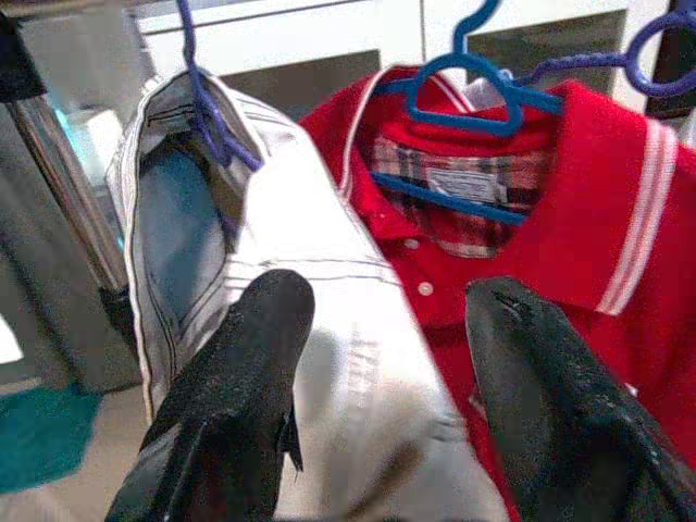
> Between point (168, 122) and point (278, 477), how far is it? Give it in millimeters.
186 mm.
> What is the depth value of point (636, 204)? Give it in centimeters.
19.9 cm.
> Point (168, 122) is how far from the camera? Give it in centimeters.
21.3 cm.
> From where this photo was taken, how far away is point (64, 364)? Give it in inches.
39.4 in.
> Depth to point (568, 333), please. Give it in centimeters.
7.4 cm.
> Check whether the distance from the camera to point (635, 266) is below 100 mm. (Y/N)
N.
